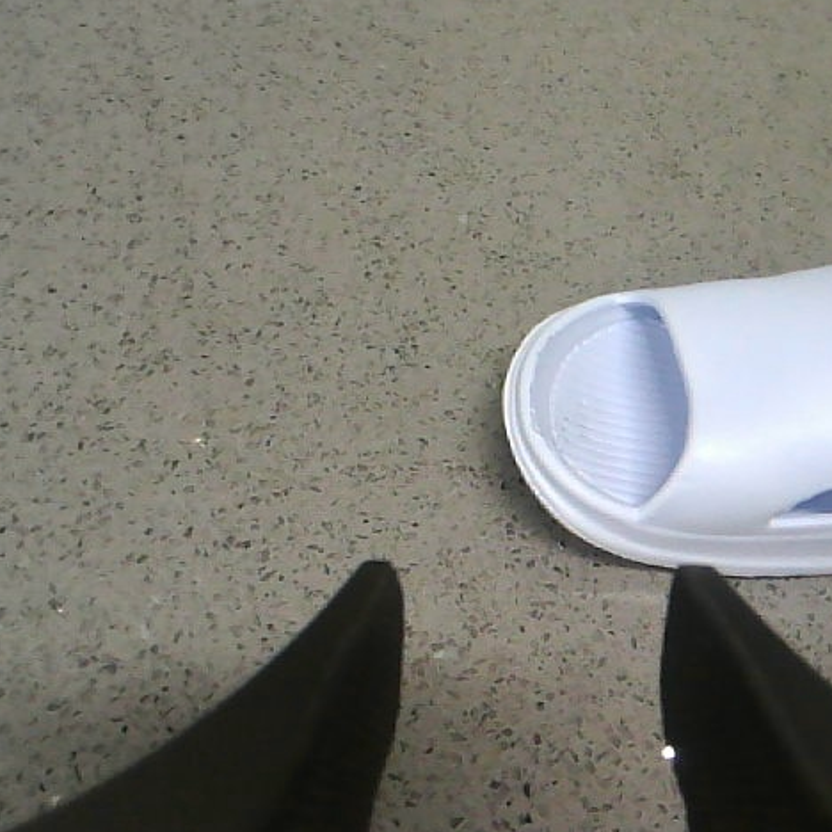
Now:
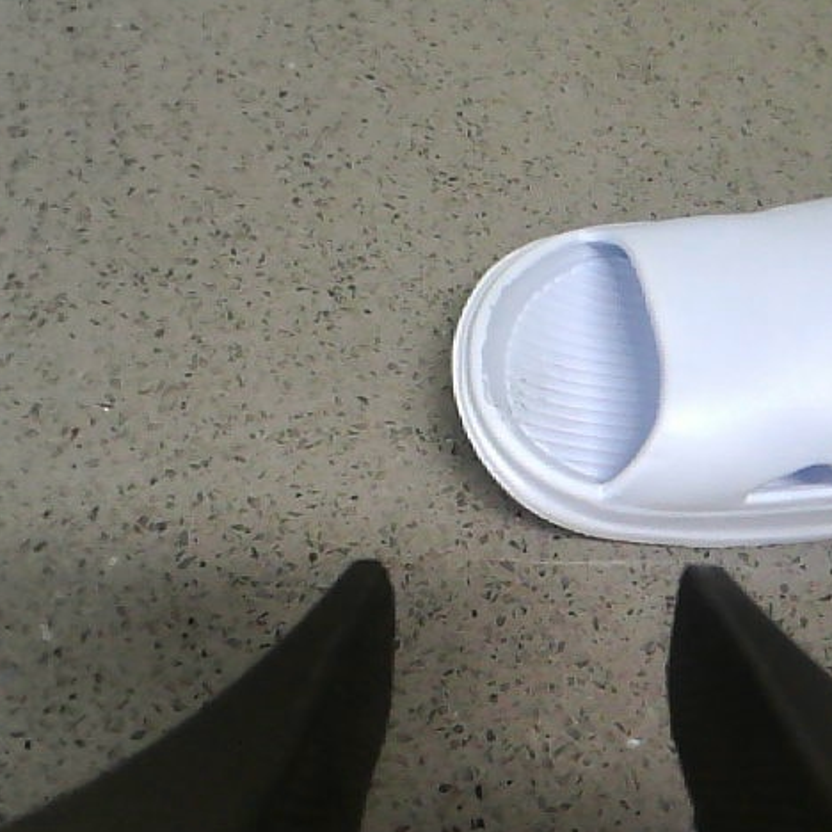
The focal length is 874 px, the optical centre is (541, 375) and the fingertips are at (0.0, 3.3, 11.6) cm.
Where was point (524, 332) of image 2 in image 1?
[567, 378]
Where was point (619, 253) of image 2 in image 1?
[651, 314]
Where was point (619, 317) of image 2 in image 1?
[652, 370]
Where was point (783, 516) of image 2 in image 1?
[806, 543]
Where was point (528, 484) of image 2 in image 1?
[570, 506]
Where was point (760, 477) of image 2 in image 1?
[781, 500]
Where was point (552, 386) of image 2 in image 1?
[591, 426]
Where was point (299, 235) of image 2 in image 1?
[370, 303]
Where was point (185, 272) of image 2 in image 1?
[272, 333]
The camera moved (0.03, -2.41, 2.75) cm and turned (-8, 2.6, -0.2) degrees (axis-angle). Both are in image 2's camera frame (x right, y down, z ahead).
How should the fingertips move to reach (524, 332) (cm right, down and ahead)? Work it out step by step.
Match in image 1: (567, 378)
Lens distortion: small
Corrected for the turn = (567, 378) rotated by (8, -2.6, 0.2) degrees = (528, 255)
Parallax in y = 255 - 332 = -77 px
Pixels from centre = 255 - 375 = -120 px
Depth = (focal length * move down - pixels from centre * move ahead) / parallax = (874 * (-2.41) - (-120) * 2.75) / (-77) = (-2106.34 - (-330)) / (-77) = -1776.34 / (-77) = 23.1 cm
Right of the camera = (x - centre x) * depth / focal length = (524 - 541) * 23.1 / 874 = -0.4 cm
Down from the camera = (y - centre y) * depth / focal length = (332 - 375) * 23.1 / 874 = -1.1 cm
From the fingertips = (right, down, depth) - fingertips = (-0.4, -1.1, 23.1) - (0.0, 3.3, 11.6) = (-0.4, -4.4, 11.5) cm
Is that point where the fingertips would close? no
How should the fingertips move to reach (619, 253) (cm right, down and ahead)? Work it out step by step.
Match in image 1: (651, 314)
Lens distortion: small
Corrected for the turn = (651, 314) rotated by (8, -2.6, 0.2) degrees = (613, 190)
Parallax in y = 190 - 253 = -63 px
Pixels from centre = 190 - 375 = -185 px
Depth = (focal length * move down - pixels from centre * move ahead) / parallax = (874 * (-2.41) - (-185) * 2.75) / (-63) = (-2106.34 - (-508.75)) / (-63) = -1597.59 / (-63) = 25.4 cm
Right of the camera = (x - centre x) * depth / focal length = (619 - 541) * 25.4 / 874 = 2.3 cm
Down from the camera = (y - centre y) * depth / focal length = (253 - 375) * 25.4 / 874 = -3.5 cm
From the fingertips = (right, down, depth) - fingertips = (2.3, -3.5, 25.4) - (0.0, 3.3, 11.6) = (2.3, -6.8, 13.8) cm
Is that point where the fingertips would close? no
